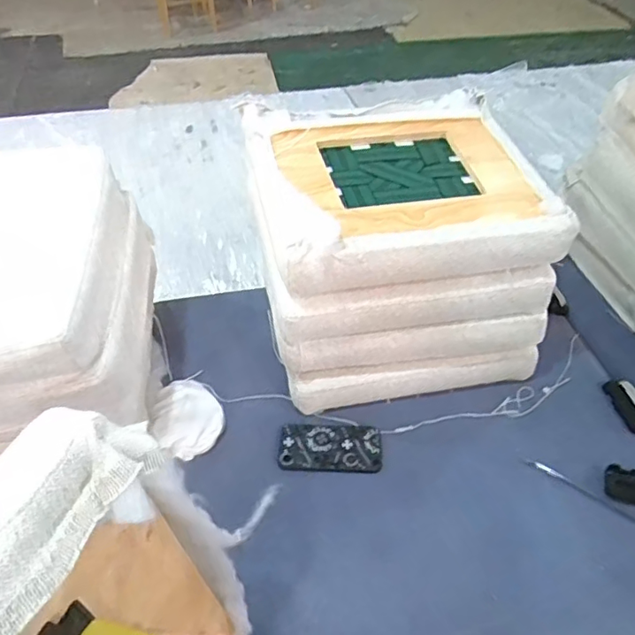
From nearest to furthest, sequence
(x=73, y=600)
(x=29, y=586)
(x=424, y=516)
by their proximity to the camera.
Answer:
1. (x=29, y=586)
2. (x=73, y=600)
3. (x=424, y=516)

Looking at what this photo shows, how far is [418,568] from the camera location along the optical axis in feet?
2.554

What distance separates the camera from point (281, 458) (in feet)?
2.963

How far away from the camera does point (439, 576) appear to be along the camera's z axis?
771 mm

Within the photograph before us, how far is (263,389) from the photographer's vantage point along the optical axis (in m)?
1.000

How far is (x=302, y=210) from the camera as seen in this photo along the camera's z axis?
798 millimetres

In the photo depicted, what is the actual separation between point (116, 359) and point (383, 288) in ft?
1.288

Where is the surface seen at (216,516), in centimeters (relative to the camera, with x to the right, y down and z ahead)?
(-15.1, 29.6, 83.3)

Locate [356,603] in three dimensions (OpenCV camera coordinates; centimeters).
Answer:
(5.3, 38.3, 74.8)

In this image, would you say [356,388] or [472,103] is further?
[472,103]

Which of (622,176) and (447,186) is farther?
(622,176)

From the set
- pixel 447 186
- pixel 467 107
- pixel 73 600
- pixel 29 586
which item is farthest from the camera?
pixel 467 107

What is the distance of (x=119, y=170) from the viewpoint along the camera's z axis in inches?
74.07

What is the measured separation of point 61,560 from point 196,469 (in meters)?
0.503

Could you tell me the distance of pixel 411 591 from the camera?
29.82 inches

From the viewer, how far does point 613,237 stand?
3.690 feet

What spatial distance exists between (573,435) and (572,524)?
15.8 centimetres

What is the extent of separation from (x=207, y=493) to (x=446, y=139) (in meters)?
0.743

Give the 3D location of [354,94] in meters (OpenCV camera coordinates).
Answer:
(0.163, -0.992, 2.481)

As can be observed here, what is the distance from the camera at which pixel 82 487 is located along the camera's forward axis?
0.442 m

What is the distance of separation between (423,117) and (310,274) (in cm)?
47.8

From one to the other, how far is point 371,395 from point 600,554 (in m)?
0.410
